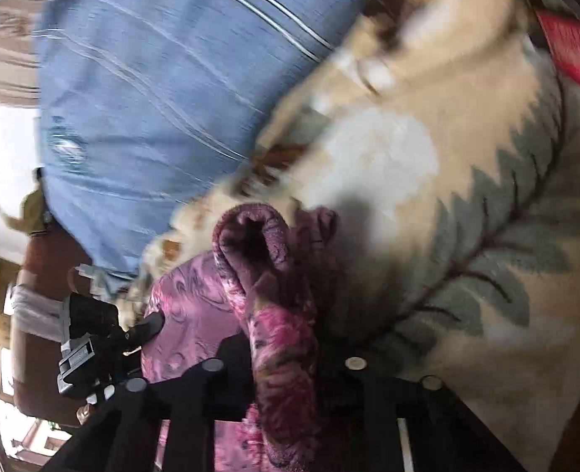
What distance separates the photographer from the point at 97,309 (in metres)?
0.239

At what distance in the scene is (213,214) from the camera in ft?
0.937

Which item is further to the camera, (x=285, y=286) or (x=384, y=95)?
(x=384, y=95)

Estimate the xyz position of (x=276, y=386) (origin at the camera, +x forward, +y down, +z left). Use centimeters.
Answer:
(6.9, 4.6, 0.4)

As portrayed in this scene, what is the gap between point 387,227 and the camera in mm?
116

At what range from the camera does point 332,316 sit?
0.405ft

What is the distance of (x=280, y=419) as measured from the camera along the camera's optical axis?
0.206ft

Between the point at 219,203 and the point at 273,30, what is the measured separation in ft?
0.609

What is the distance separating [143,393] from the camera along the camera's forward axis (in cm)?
6.1

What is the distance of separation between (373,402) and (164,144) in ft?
1.056

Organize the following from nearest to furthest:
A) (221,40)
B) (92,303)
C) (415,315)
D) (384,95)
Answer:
1. (415,315)
2. (384,95)
3. (221,40)
4. (92,303)

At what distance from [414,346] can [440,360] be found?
0.013 metres

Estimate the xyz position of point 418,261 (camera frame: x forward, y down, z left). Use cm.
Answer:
(9.7, 1.0, -5.4)

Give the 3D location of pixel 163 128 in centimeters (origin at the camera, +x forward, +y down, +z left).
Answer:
(25.5, -12.8, 14.6)

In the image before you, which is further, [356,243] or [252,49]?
[252,49]

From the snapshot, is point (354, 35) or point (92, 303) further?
point (92, 303)

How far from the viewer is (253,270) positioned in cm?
9.7

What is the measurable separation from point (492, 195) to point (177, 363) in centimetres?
19.1

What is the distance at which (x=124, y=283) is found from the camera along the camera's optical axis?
626 mm

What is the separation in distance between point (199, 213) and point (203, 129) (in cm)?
11.8

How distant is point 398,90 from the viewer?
11.8cm

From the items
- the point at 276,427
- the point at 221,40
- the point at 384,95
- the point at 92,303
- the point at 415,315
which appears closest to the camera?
the point at 276,427

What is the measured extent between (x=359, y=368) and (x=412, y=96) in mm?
133
